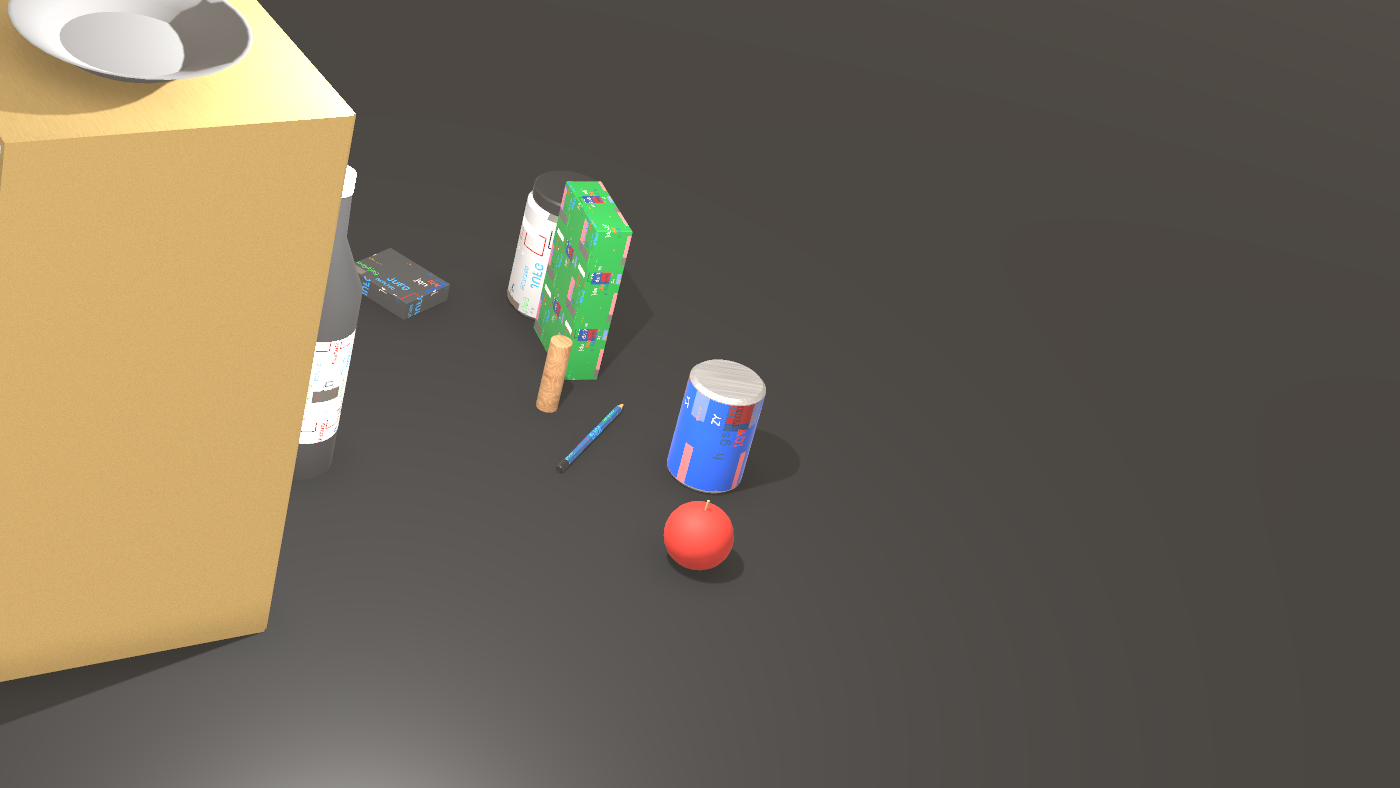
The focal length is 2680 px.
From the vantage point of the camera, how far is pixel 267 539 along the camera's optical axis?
86.16 inches

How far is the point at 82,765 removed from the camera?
206.6cm

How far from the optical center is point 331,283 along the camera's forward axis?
2.33 meters

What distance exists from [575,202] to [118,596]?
692 millimetres

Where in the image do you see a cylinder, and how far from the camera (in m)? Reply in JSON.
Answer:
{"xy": [554, 373], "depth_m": 2.593}

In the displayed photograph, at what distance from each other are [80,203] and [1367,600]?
1383 mm

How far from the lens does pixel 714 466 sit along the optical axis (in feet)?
8.34

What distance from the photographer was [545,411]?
8.586 ft

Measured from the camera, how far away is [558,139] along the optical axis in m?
3.10

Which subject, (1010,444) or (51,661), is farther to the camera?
(1010,444)

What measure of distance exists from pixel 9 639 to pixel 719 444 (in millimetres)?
718

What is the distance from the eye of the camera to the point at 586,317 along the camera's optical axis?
2636 millimetres

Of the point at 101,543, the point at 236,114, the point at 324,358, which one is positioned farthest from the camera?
the point at 324,358

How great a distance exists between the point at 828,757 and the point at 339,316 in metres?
0.57

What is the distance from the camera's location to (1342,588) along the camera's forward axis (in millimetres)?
2674

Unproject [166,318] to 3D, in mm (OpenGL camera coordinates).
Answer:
(-398, 56, -2003)

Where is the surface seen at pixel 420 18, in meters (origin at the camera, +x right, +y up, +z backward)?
(-0.341, 0.458, -3.278)

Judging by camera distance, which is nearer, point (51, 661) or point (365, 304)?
point (51, 661)

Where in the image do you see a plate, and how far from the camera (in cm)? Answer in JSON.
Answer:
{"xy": [136, 36], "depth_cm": 200.7}
